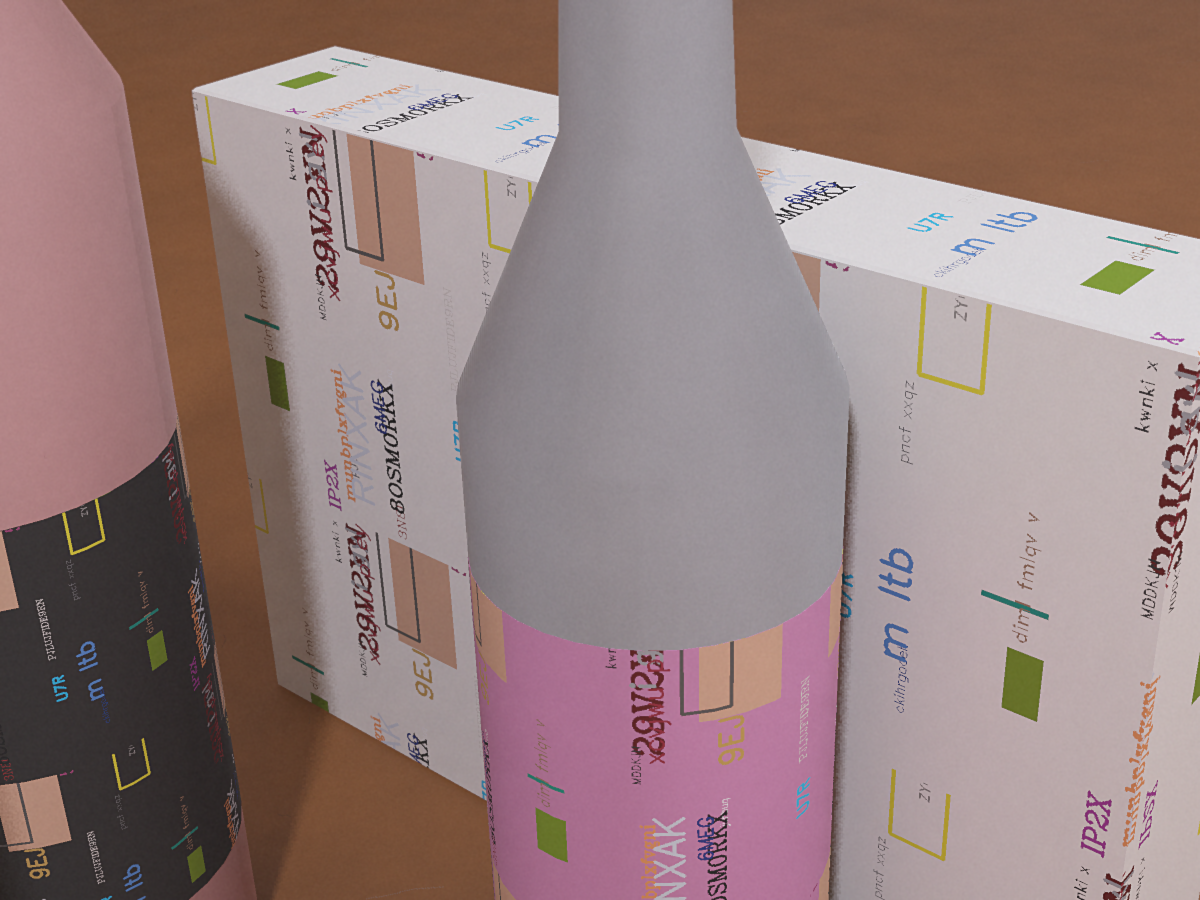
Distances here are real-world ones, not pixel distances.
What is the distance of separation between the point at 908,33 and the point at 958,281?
3.182ft

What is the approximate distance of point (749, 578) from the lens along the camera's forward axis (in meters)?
0.32

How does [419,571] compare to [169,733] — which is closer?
[169,733]

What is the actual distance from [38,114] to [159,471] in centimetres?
8.6

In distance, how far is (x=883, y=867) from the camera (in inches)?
16.13

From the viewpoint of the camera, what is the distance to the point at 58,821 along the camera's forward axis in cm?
38.9

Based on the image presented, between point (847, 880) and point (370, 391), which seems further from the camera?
point (370, 391)

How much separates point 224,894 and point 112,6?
3.668 ft

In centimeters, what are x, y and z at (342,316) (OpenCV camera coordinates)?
(-7.0, -3.6, 46.7)

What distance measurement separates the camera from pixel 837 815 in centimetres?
41.3

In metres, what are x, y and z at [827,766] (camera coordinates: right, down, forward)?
(0.047, 0.066, 0.359)

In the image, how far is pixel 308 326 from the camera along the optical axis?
47.9 centimetres

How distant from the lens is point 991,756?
14.72 inches

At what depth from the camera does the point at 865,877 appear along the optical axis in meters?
0.41

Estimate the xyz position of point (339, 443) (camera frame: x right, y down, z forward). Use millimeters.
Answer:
(-74, -2, 491)

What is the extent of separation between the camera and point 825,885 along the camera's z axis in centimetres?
37.8

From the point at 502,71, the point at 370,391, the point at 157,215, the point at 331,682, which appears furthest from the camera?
the point at 502,71

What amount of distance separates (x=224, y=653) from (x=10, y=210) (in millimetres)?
280

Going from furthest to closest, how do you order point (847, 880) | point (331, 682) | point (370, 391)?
point (331, 682) → point (370, 391) → point (847, 880)

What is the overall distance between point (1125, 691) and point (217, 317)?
0.58 m

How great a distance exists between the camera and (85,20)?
1364 mm

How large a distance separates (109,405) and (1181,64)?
0.98 meters
